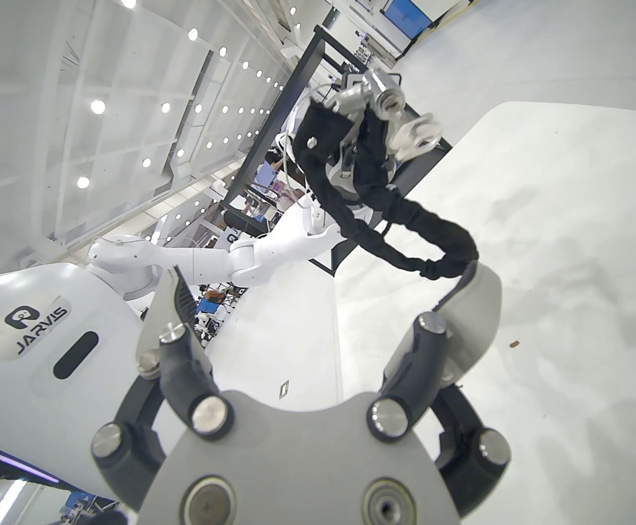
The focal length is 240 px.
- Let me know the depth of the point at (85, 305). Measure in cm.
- Maybe 32.4 centimeters.
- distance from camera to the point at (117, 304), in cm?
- Somewhere near 37.3 centimeters.
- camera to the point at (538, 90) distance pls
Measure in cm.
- It's about 127.0 centimeters away.
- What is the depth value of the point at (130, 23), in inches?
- That's 112.0 inches.
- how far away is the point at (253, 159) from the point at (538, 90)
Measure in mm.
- I'd say 1745 millimeters.
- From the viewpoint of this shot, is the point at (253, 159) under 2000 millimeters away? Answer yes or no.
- Yes
